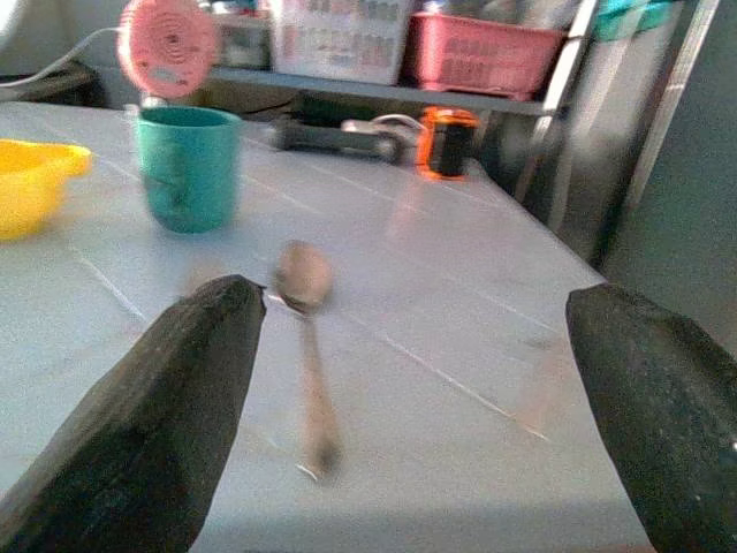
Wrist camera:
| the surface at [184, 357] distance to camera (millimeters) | 67 |
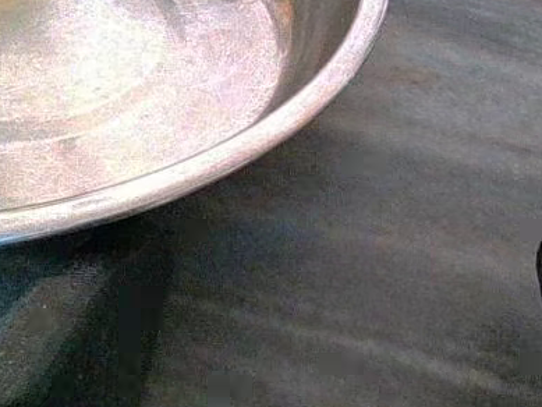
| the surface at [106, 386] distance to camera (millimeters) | 73 |
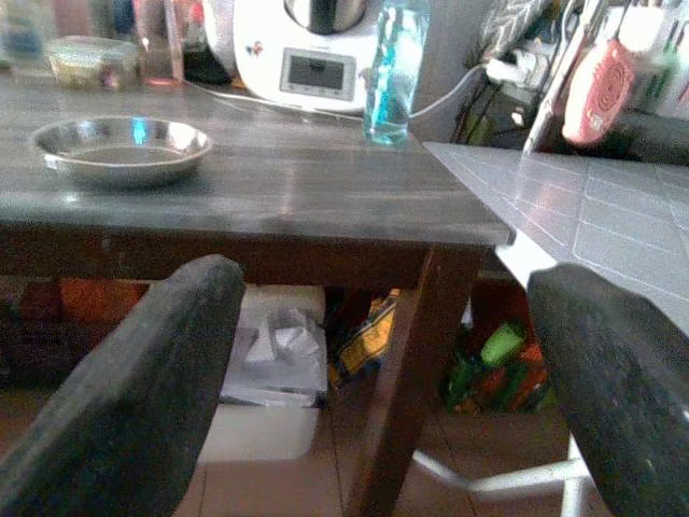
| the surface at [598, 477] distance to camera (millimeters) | 75 |
